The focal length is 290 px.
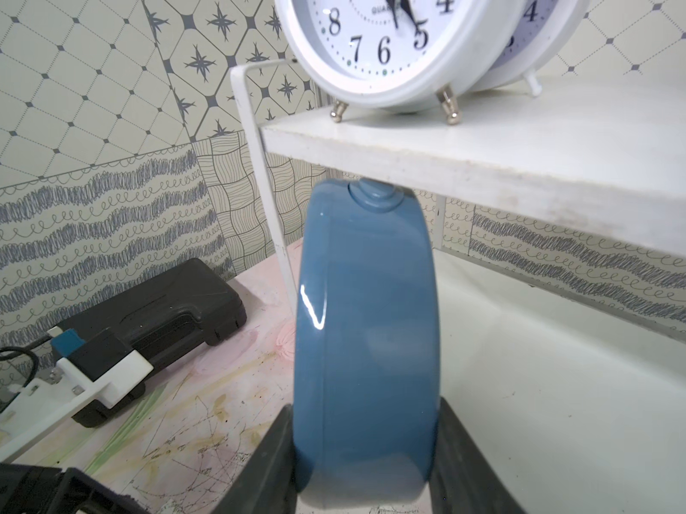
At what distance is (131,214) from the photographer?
1.675 feet

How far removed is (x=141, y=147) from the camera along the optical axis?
1.604 ft

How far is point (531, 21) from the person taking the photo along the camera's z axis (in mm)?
126

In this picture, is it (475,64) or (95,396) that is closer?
(475,64)

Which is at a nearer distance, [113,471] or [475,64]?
[475,64]

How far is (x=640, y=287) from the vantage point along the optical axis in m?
0.423

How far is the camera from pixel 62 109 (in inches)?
16.35

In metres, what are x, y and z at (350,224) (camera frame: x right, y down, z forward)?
(0.003, -0.010, 0.090)

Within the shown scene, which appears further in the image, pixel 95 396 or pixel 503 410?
pixel 95 396

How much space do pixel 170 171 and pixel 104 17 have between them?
0.205m

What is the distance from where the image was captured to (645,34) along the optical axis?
0.316m

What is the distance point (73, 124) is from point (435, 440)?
0.578 meters

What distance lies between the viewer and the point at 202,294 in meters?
0.487

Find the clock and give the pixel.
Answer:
[362,312]

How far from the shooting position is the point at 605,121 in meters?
0.091

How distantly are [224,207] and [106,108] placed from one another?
22.9 cm

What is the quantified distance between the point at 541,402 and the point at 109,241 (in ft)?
2.021

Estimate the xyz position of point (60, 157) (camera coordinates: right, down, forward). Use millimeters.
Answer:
(-397, -131, 429)
